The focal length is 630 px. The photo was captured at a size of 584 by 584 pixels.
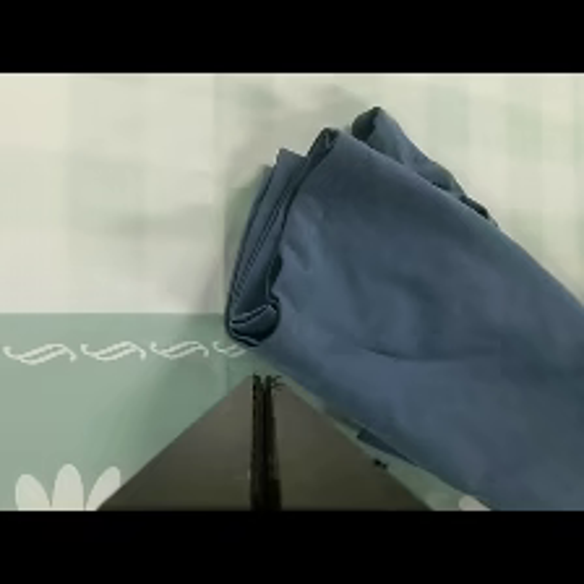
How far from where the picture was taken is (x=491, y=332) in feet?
1.234

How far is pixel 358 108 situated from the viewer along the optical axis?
390mm

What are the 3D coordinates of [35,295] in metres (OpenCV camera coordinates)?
(-0.110, -0.003, 0.291)

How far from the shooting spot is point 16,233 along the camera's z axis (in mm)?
288

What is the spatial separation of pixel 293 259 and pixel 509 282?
5.38 inches

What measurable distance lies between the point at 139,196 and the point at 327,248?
0.104 m

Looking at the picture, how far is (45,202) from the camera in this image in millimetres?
296

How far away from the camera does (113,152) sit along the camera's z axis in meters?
0.313

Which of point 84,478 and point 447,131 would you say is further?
point 447,131

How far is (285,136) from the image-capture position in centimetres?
36.3

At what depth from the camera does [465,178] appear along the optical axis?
432 millimetres

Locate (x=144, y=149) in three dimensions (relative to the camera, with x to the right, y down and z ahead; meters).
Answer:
(-0.065, -0.078, 0.321)

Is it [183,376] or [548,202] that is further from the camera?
[548,202]

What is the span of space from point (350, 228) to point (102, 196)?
133mm

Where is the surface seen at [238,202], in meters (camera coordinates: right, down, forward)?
(-0.019, -0.055, 0.345)

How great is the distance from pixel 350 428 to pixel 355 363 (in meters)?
0.045

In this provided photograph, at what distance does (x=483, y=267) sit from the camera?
36.7 centimetres

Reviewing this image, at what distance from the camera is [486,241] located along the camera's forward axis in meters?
0.361

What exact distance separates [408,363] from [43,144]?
22.6cm

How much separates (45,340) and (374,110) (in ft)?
0.763

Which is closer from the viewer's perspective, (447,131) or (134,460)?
(134,460)
